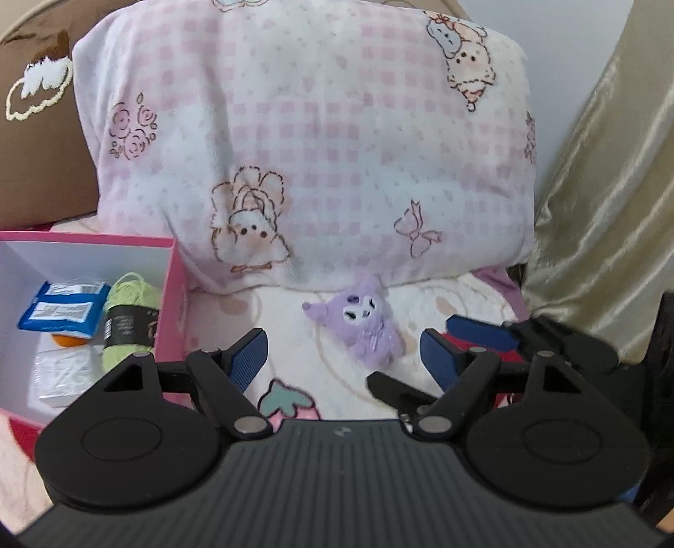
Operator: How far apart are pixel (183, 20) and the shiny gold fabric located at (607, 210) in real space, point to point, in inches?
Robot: 34 inches
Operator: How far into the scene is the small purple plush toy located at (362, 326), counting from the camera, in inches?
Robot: 14 inches
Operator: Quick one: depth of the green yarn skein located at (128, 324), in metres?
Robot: 0.25 metres
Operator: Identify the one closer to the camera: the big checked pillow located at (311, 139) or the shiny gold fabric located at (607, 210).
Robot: the big checked pillow
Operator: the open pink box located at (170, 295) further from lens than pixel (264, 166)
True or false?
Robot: false
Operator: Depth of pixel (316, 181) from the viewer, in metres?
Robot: 0.36 metres
